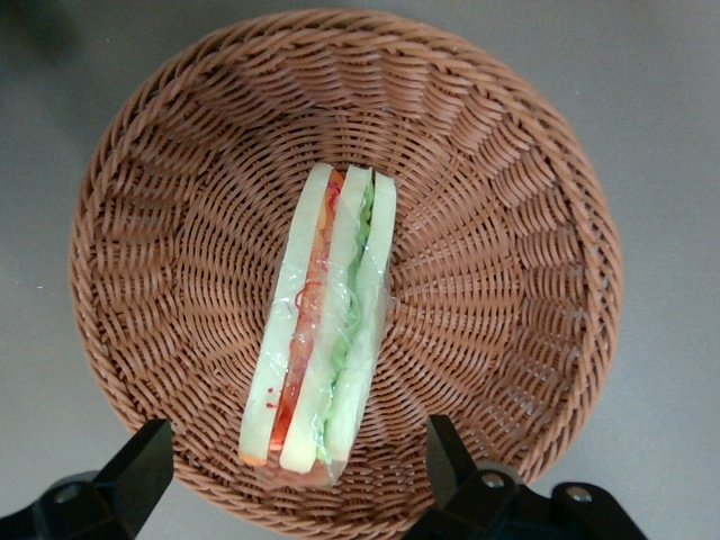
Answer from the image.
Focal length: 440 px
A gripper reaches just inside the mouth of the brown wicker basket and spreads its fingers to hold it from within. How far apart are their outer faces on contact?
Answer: approx. 27.4 cm
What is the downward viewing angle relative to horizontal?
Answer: approx. 75°
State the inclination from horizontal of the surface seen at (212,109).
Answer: approx. 60°
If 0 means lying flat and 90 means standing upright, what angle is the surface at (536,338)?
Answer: approx. 65°
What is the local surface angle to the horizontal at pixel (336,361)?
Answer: approx. 32°
